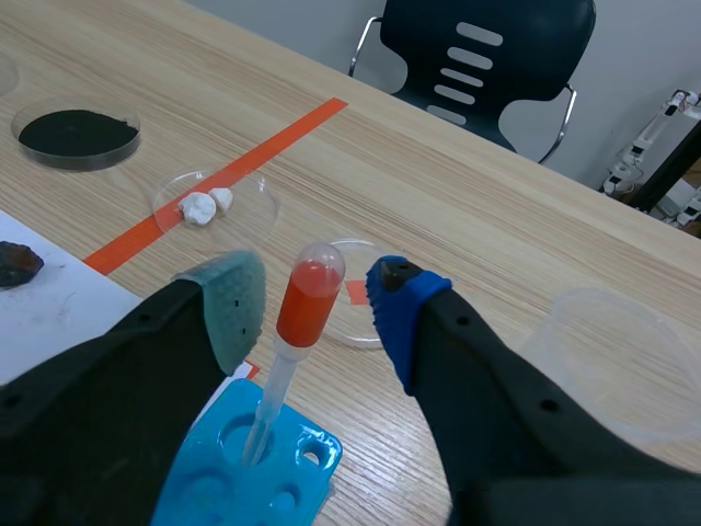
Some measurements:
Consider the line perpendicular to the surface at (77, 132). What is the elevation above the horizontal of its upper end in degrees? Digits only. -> 89
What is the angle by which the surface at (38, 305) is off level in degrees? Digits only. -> 0
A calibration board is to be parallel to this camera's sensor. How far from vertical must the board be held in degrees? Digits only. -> 46
